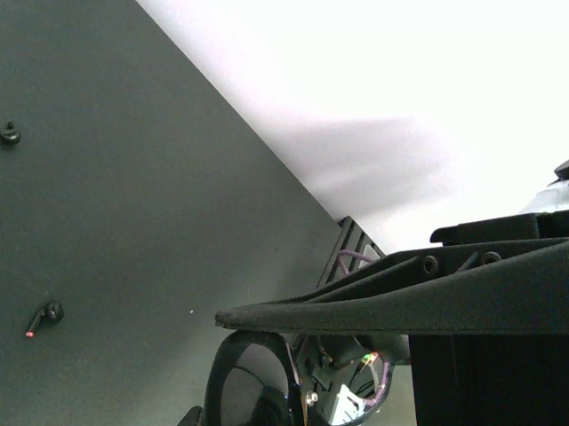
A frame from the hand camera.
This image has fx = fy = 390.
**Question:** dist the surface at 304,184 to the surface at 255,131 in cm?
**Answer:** about 14.0 cm

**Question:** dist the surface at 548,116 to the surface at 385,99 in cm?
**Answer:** about 23.2 cm

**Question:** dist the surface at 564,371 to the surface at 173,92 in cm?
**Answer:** about 59.0 cm

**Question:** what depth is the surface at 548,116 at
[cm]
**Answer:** about 59.1 cm

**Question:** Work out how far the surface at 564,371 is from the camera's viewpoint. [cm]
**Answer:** about 10.3 cm

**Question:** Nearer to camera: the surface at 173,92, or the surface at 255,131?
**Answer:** the surface at 173,92

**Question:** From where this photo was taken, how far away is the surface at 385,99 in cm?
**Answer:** about 65.3 cm

